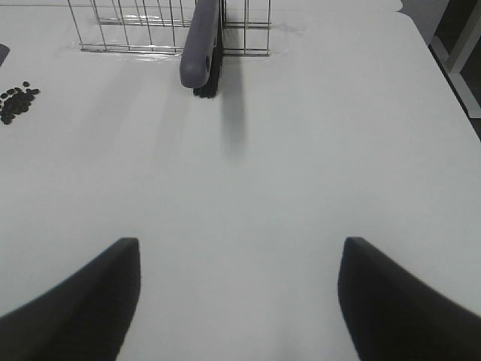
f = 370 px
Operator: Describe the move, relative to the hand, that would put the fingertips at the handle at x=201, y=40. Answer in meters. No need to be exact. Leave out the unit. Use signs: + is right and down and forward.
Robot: -0.03, -0.06, 0.31
